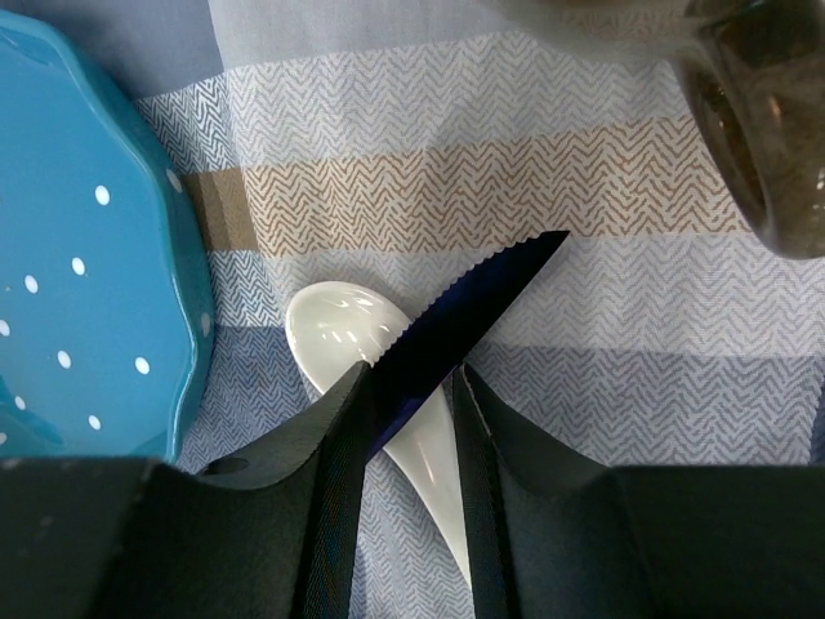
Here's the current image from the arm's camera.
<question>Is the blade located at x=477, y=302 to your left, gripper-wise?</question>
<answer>No</answer>
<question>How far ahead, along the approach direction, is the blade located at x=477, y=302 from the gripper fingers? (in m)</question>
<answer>Approx. 0.006 m</answer>
